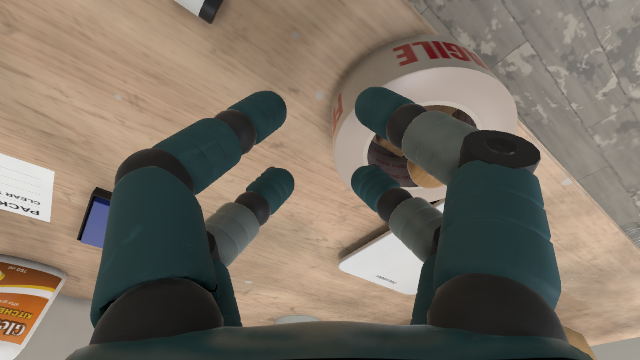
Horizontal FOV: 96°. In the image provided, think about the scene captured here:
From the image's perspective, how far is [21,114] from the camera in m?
0.237

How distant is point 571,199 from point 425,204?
31.9 cm

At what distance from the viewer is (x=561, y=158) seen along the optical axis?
1.370 meters

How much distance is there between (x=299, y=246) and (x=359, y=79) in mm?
259

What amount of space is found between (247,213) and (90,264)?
449mm

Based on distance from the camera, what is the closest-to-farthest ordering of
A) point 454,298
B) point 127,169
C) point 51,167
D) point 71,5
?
1. point 454,298
2. point 127,169
3. point 71,5
4. point 51,167

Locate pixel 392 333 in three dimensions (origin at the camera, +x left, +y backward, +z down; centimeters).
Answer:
(-1.0, -3.9, 2.1)

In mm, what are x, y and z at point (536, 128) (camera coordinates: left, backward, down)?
(-924, -1241, -220)

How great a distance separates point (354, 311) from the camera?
572 millimetres

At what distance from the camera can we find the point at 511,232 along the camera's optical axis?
51 millimetres

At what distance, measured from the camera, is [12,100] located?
228mm

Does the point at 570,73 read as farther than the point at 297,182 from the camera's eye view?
Yes

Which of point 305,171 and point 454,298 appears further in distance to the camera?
point 305,171

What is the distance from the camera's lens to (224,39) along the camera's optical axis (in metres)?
0.196

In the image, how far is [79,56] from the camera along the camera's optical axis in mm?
203

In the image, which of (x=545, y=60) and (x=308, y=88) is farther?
(x=545, y=60)

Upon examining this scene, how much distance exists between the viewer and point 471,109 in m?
0.182

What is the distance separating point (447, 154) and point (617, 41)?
4.594 ft

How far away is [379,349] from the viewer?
34 mm

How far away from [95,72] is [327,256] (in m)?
0.324

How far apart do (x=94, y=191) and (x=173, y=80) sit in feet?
0.554

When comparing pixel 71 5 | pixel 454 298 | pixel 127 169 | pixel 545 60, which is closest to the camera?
pixel 454 298

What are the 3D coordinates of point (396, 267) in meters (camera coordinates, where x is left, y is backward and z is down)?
(-0.105, -0.399, 0.120)
